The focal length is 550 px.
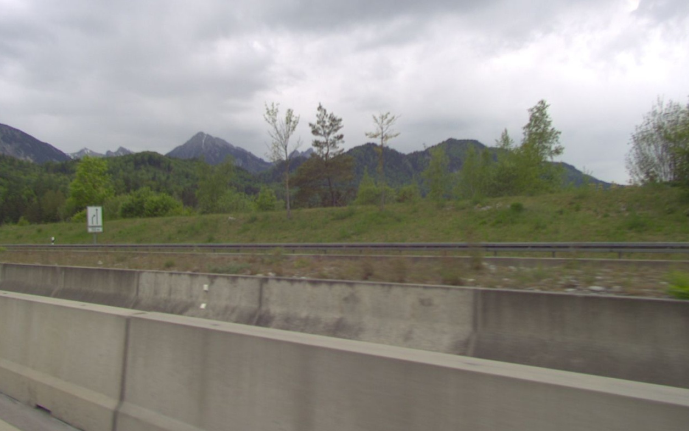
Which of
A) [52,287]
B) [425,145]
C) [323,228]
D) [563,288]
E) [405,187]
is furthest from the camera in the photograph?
[425,145]

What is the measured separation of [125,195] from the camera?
61.8 m

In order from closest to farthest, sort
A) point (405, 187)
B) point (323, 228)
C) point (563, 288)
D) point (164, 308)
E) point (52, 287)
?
point (563, 288) → point (164, 308) → point (52, 287) → point (323, 228) → point (405, 187)

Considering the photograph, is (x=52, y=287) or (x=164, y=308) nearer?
(x=164, y=308)

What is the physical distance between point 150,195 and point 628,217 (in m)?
46.7

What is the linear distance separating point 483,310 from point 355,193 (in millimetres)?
38460

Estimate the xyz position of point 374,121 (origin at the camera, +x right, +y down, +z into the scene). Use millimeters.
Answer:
(1718, -5355, 32474)

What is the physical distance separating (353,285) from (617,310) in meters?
3.11

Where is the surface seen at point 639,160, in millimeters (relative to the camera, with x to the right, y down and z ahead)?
(15803, -2852, 30955)

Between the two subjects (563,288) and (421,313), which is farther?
(421,313)

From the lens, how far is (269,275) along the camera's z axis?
8.63 meters

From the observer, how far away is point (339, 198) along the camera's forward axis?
46466mm

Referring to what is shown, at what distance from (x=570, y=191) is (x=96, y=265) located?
96.9 feet

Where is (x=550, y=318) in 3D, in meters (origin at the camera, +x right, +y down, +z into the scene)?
(2.12, 1.04, 5.84)

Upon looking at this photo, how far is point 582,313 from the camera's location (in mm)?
5647

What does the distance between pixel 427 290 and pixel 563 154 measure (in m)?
32.2

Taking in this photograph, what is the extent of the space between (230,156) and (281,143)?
15.0 metres

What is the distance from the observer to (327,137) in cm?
4325

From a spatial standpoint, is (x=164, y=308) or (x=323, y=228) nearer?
(x=164, y=308)

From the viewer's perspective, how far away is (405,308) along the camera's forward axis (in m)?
6.80

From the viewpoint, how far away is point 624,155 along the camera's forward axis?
30885 mm

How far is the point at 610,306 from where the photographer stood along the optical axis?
551cm

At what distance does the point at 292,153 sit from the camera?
37324mm
